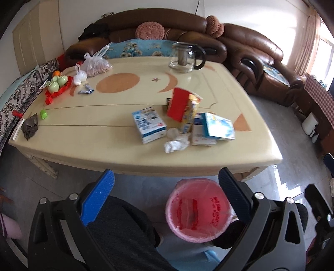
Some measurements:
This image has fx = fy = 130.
What is the depth value of the crumpled white tissue near 175,145? (Unit: m)
Answer: 0.289 m
What's the depth to the cream wooden desk near 87,133? (Unit: m)
Answer: 0.338 m
Between the surface at 246,152 and the pink-lined round bin near 198,211, which is further from where the shot was taken?
Answer: the pink-lined round bin near 198,211
closer one? the surface at 94,165 / the surface at 228,188
Answer: the surface at 228,188
how far away is the red carton near 178,104 from the camera in this shot
(Unit: m)
Answer: 0.333 m
depth check: the surface at 113,194 vs the surface at 186,96, which is farther
Answer: the surface at 113,194
